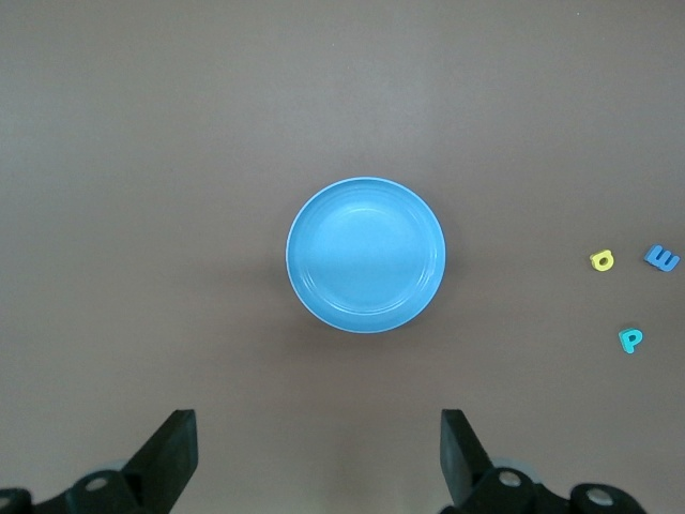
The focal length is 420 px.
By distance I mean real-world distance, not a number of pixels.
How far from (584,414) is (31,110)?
0.83 meters

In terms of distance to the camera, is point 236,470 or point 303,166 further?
point 236,470

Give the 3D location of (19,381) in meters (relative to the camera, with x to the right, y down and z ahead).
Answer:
(-0.464, 0.171, 0.585)

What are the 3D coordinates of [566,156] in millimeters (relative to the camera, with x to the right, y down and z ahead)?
(273, -130, 509)

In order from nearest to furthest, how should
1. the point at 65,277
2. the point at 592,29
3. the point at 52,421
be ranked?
1. the point at 592,29
2. the point at 65,277
3. the point at 52,421

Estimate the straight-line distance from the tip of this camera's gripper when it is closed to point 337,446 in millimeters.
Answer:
475

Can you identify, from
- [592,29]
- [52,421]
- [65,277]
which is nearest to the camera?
[592,29]

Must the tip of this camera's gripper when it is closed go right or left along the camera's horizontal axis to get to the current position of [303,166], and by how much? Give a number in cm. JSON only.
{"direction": "left", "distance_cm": 4.3}

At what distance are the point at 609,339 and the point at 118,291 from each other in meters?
0.67

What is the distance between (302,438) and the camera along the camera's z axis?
0.59 metres

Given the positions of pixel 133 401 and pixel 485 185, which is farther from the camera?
pixel 133 401

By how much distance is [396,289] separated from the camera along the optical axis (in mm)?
537

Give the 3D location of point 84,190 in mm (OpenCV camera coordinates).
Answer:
(-337, -92, 529)

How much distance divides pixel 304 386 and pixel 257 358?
0.249ft

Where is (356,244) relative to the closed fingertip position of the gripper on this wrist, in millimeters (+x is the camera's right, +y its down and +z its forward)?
(24, -84, 365)

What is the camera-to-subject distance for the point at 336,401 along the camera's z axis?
0.58 metres

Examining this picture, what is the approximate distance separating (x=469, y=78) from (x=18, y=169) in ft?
1.89

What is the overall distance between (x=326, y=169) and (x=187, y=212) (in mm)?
188

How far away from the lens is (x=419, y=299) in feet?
1.73

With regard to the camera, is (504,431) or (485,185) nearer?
(485,185)

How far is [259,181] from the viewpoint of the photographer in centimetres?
52.3

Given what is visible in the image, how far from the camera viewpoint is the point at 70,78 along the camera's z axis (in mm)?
503

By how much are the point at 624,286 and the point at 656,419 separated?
8.03 inches

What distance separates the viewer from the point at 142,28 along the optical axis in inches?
19.27

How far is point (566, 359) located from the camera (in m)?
0.56

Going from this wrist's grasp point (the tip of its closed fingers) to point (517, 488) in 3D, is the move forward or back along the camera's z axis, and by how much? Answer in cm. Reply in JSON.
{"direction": "back", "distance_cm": 6.4}

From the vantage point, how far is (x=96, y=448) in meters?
0.60
